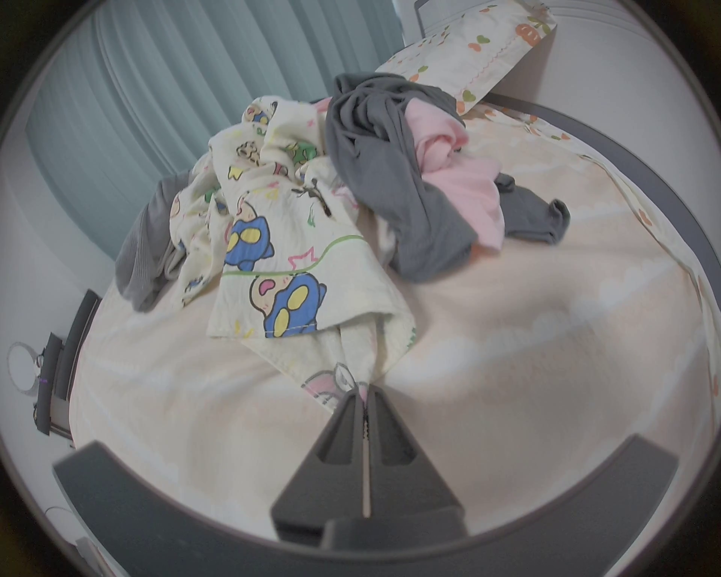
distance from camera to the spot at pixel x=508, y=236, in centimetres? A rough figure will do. approximately 11 cm
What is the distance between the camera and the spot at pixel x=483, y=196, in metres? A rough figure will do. approximately 0.10 m
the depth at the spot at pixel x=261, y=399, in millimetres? approximately 88 mm
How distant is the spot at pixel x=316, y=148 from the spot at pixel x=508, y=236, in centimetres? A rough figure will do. approximately 18 cm
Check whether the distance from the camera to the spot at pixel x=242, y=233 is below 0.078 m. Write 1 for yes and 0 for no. 0
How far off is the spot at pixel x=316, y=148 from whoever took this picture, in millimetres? approximately 160 mm
